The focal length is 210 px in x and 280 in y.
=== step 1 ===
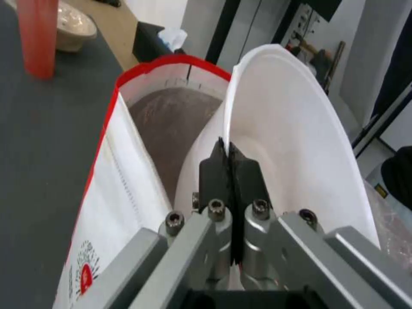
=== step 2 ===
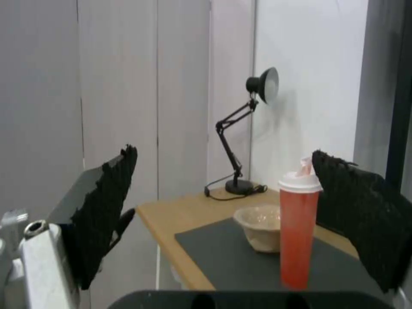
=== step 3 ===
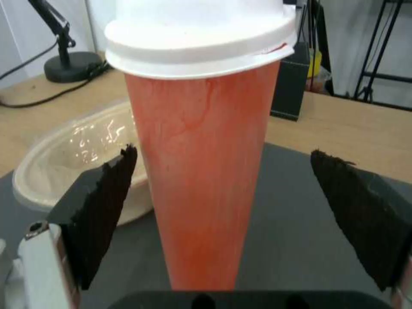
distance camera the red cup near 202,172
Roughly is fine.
99 millimetres.
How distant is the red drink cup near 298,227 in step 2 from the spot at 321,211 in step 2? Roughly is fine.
The distance is about 375 millimetres.
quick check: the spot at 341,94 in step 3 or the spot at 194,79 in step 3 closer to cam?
It's the spot at 194,79 in step 3.
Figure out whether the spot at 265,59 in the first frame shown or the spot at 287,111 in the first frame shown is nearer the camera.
That would be the spot at 265,59 in the first frame shown.
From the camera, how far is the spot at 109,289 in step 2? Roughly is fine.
About 1259 millimetres from the camera.
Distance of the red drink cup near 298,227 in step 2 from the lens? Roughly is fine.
The depth is 433 millimetres.
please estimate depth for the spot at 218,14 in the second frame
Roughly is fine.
Roughly 1399 millimetres from the viewpoint.
